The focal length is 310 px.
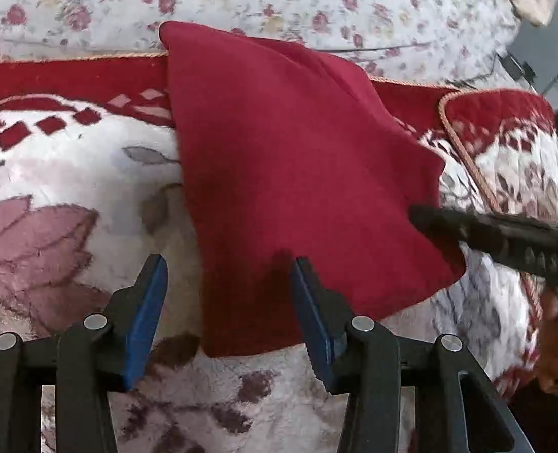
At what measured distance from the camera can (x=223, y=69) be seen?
187mm

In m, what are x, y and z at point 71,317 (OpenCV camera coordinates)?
(-0.100, 0.049, 0.125)

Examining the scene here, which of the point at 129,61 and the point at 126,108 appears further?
the point at 129,61

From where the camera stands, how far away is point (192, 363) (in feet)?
0.470

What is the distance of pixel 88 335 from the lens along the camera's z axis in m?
0.066

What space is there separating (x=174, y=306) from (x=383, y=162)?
15.4 centimetres

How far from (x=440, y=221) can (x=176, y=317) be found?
0.523ft

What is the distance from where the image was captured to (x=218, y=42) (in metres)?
0.202

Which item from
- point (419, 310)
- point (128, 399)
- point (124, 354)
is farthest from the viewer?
point (419, 310)

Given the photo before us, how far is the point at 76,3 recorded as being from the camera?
0.206 meters

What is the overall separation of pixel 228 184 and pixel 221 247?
1.28 inches

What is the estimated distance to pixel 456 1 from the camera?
1.387ft

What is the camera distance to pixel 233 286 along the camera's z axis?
0.455ft

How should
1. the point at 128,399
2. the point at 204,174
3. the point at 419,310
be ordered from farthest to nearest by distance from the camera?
the point at 419,310 → the point at 204,174 → the point at 128,399

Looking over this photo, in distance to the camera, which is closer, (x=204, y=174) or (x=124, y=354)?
(x=124, y=354)

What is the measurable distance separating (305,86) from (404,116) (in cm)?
27.6

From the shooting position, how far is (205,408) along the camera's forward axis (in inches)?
5.31

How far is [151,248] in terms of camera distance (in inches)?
6.49

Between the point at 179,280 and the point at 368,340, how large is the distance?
11.6 cm

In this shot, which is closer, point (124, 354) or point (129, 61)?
point (124, 354)

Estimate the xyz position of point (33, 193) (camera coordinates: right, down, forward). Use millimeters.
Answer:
(-148, -17, 146)

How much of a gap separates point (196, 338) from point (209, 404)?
0.120 ft

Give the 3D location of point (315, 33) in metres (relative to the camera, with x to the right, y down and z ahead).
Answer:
(0.055, -0.242, 0.343)
